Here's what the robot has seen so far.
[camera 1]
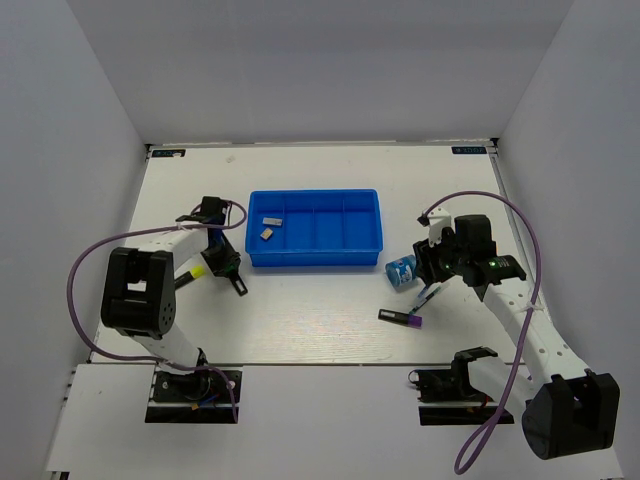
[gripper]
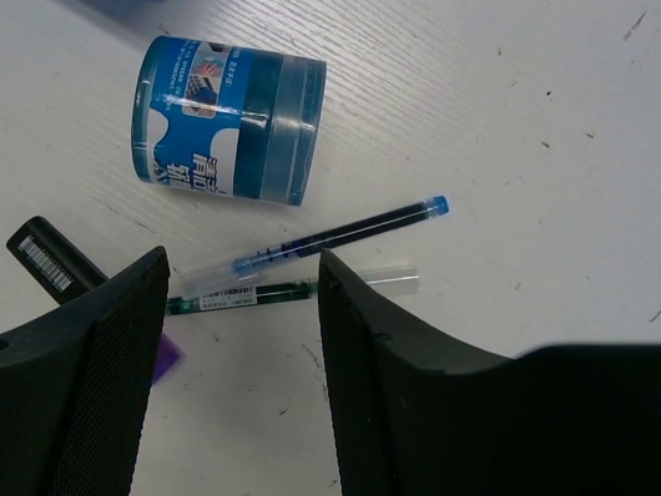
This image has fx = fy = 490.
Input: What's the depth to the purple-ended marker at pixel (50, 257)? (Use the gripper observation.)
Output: 24.7 cm
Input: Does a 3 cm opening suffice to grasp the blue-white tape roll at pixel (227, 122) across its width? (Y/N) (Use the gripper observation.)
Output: N
